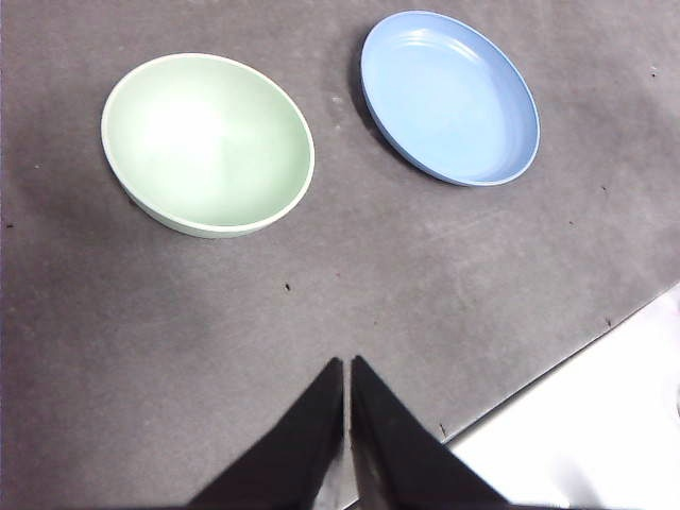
For the green bowl at [208, 146], the width is 13 cm.
Comparing the green bowl at [208, 146] with the blue plate at [449, 101], the nearer to the camera is the green bowl.
